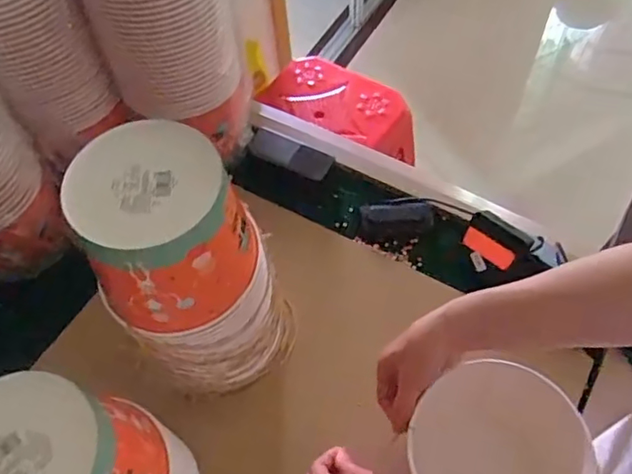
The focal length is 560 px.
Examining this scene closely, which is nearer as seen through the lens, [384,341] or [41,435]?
[41,435]

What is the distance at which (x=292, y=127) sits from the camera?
2.885 feet

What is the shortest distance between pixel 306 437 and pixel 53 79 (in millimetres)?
521

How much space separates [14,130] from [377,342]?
1.617 ft

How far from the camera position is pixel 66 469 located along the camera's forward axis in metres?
0.417

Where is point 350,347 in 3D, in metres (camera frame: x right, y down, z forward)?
(0.044, 0.138, 0.700)

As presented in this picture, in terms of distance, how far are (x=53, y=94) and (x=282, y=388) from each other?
450 mm

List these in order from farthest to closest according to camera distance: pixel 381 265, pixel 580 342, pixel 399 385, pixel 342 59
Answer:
pixel 342 59, pixel 381 265, pixel 399 385, pixel 580 342

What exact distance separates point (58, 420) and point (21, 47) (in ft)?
1.391

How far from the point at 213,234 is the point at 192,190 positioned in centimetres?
3.9

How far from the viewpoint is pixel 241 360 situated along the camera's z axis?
2.057ft

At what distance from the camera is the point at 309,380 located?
0.686 metres

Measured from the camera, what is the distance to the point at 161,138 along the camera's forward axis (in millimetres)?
479

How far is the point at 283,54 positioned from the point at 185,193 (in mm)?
1203

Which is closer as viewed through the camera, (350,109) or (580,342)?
(580,342)

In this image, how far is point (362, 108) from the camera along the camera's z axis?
113.1 cm

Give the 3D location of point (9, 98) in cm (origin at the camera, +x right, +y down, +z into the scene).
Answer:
(-35.3, -16.0, 64.5)

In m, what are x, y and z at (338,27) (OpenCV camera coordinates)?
(0.082, -0.777, 2.077)

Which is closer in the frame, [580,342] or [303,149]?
[580,342]

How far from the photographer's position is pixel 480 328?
50.3 centimetres

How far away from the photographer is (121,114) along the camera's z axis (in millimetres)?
738

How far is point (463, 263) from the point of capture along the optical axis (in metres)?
0.757

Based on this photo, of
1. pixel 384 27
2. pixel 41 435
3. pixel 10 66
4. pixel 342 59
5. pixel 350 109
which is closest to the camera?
pixel 41 435
